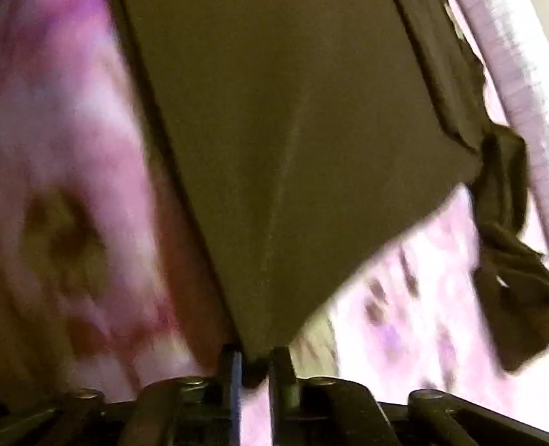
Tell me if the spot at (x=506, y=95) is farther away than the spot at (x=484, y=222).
yes

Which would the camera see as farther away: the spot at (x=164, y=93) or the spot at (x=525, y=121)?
the spot at (x=525, y=121)

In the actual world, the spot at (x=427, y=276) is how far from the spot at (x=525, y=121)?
around 54.3 centimetres

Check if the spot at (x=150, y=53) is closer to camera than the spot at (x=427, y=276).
yes

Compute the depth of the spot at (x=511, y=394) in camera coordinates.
around 36.0 centimetres

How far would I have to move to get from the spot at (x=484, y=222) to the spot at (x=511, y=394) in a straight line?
around 15.0 centimetres

